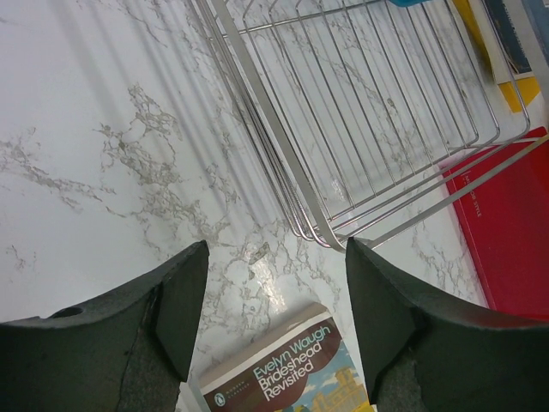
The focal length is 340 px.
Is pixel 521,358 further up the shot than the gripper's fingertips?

no

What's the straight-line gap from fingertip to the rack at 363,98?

about 11.5 inches

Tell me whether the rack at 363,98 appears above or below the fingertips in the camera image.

above

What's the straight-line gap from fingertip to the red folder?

about 16.2 inches

